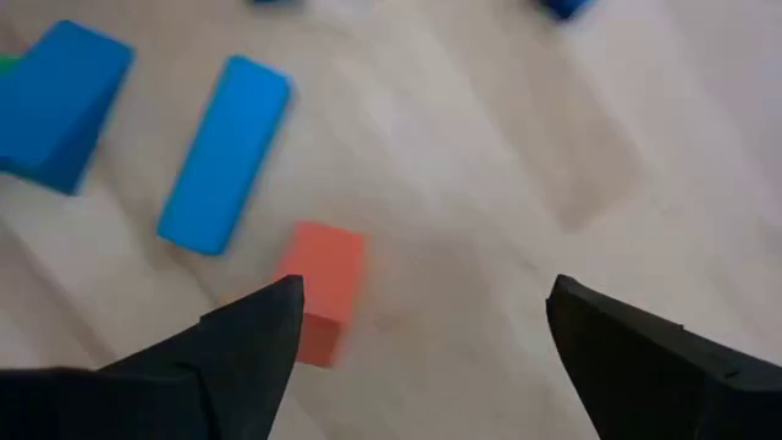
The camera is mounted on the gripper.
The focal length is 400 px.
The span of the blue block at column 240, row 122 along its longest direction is 7.4 cm.
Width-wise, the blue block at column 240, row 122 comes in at 2.5 cm.
